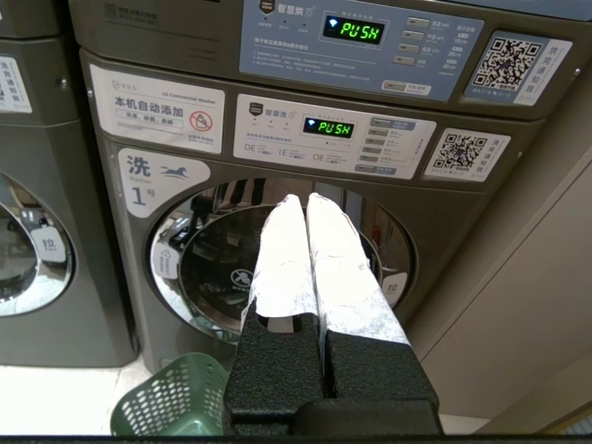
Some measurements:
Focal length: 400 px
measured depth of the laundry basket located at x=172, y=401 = 100 centimeters
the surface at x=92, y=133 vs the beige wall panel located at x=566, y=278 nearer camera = the surface at x=92, y=133
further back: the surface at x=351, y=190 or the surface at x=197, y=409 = the surface at x=197, y=409
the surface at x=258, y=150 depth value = 59 centimeters
